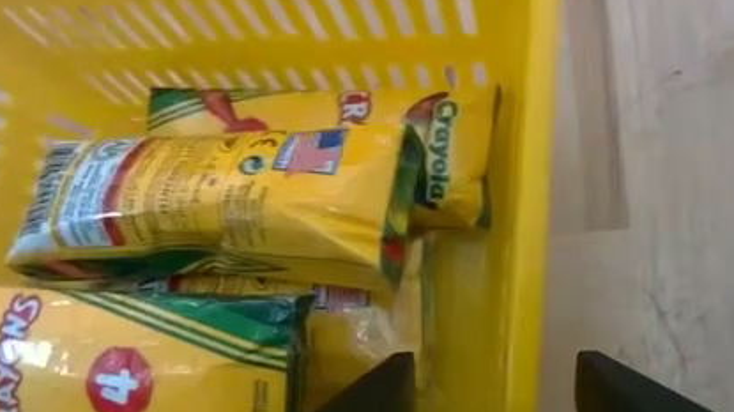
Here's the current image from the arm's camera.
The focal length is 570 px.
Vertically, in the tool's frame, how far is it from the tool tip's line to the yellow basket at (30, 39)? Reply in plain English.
It's 6.2 centimetres up.
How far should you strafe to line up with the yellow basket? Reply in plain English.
From here, 11.7 centimetres to the left.
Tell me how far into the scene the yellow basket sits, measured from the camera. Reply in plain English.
That's 14.5 centimetres.
